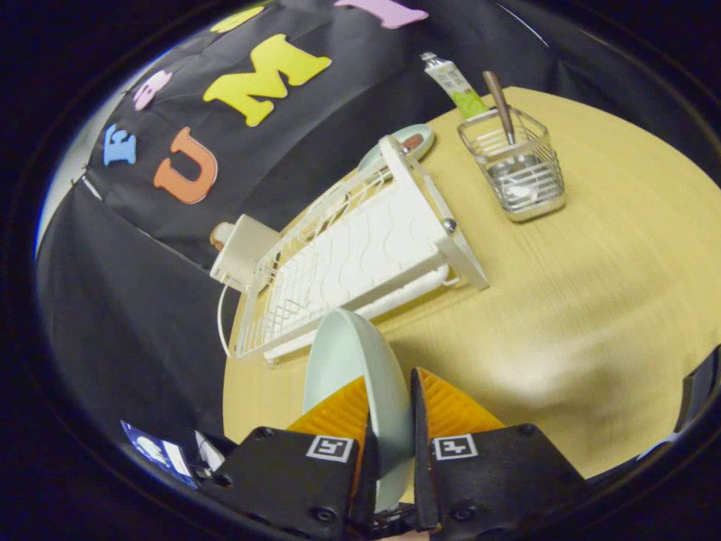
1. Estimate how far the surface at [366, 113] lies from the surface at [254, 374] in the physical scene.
85.4 cm
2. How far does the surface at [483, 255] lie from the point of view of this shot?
21.4 cm
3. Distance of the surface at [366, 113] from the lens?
57.1 cm
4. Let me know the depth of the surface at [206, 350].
81.9 cm
